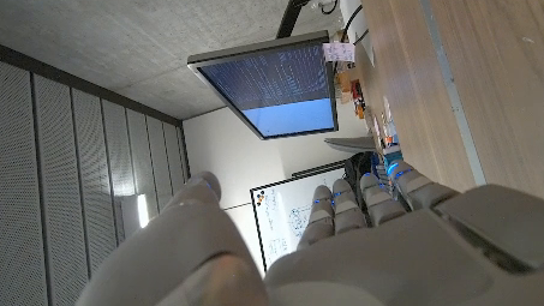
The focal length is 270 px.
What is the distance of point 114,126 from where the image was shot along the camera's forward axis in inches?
74.42

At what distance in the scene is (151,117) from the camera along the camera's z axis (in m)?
2.263

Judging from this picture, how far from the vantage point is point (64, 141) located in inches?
60.84

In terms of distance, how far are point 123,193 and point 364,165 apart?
1539 mm

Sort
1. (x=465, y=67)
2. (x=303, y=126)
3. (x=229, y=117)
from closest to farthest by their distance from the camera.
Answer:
(x=465, y=67) < (x=303, y=126) < (x=229, y=117)

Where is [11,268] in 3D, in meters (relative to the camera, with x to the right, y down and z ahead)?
(-1.071, 0.442, 1.186)

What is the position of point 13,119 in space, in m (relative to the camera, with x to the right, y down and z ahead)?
(-1.191, -0.140, 1.355)

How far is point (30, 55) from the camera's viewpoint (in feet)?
4.886

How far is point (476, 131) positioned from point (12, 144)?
68.63 inches

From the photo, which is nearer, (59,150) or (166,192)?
(59,150)

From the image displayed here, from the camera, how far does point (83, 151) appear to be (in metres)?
1.631

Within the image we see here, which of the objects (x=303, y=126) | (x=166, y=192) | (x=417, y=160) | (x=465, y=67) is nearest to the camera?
(x=465, y=67)

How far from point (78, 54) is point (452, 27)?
1815mm

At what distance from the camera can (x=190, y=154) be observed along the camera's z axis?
8.386 feet

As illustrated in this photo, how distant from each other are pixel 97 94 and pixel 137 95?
0.838ft

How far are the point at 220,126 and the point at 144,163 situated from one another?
0.723 m

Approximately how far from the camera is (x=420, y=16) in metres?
0.279

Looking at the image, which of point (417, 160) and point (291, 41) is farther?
point (291, 41)

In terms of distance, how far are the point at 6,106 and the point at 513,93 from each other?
5.958ft

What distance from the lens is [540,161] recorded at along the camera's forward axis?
15.0 centimetres

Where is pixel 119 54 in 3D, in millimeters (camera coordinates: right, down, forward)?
(-849, -507, 1601)

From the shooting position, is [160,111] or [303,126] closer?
[303,126]

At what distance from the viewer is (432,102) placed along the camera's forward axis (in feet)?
0.966
